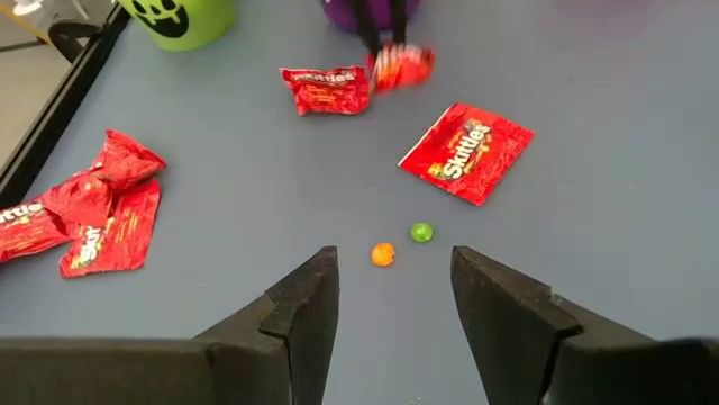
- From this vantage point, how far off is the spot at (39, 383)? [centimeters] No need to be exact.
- 4 centimetres
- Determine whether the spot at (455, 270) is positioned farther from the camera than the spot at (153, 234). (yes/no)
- No
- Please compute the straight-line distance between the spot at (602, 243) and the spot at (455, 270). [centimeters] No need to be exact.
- 18 centimetres
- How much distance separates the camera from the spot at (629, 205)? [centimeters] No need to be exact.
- 24 centimetres
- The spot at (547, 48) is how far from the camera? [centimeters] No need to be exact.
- 34 centimetres
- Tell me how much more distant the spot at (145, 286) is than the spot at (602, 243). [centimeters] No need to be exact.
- 4 centimetres
